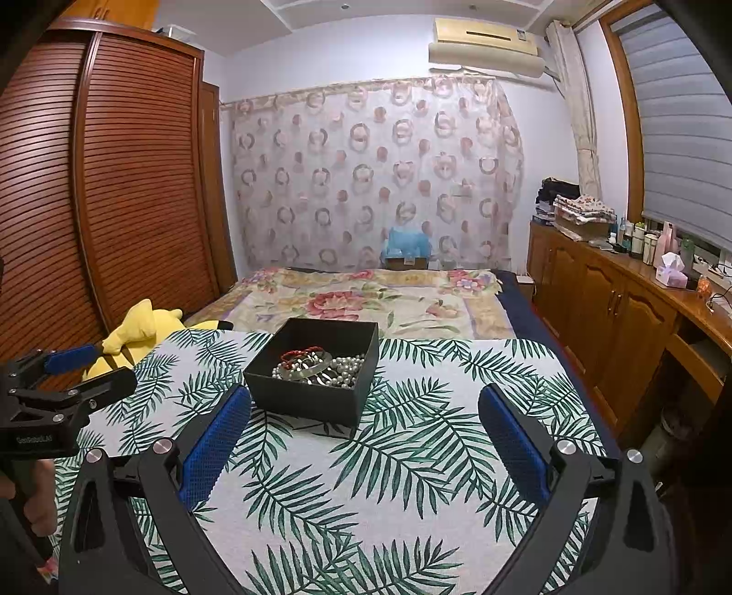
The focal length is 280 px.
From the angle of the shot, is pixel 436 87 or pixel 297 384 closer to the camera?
pixel 297 384

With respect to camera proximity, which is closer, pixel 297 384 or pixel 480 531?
pixel 480 531

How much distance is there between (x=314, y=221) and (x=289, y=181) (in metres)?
0.389

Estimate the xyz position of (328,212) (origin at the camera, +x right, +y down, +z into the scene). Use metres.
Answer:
(-0.278, -0.747, 2.091)

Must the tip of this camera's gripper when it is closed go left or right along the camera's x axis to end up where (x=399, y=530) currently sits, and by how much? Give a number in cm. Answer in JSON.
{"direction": "right", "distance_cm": 2.7}

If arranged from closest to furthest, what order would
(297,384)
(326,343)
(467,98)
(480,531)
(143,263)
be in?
(480,531), (297,384), (326,343), (143,263), (467,98)

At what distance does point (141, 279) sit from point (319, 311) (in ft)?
2.570

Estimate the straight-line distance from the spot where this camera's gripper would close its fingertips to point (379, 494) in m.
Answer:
0.149

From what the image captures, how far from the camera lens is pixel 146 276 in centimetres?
89.7

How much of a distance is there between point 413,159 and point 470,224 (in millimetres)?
646

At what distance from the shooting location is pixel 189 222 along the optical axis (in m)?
1.133

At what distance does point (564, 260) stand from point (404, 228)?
3.931ft

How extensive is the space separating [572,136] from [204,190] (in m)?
2.572

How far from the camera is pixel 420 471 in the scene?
226 mm

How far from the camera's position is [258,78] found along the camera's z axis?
1.650m

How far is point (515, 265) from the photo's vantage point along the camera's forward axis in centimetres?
203.1

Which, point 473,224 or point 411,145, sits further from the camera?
point 473,224

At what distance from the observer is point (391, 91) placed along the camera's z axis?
1.622 metres

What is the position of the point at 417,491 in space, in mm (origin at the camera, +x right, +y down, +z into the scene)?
(47, 160, 207)

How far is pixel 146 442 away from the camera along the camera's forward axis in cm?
24.0

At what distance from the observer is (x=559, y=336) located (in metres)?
1.507

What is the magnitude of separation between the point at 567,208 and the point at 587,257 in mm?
342

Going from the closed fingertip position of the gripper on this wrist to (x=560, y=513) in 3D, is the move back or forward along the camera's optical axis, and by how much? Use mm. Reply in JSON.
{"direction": "back", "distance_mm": 91}

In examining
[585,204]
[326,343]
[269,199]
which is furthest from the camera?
[269,199]

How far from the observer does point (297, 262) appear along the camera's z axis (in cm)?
230.3

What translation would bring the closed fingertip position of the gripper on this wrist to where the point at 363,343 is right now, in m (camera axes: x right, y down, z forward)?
(-0.003, 0.010, 0.247)

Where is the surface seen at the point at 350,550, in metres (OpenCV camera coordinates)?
(-0.011, 0.189, 0.160)
